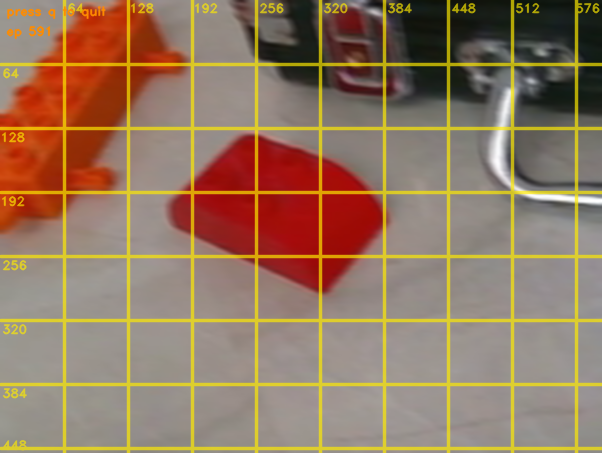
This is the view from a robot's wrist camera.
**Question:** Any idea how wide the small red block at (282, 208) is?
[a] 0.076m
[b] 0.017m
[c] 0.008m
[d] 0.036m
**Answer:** d

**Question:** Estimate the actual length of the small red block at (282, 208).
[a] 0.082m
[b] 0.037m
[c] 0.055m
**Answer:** c

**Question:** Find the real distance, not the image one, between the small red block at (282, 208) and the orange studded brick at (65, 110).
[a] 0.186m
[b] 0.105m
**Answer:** b

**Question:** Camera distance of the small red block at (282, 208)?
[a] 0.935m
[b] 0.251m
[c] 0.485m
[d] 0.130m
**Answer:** b

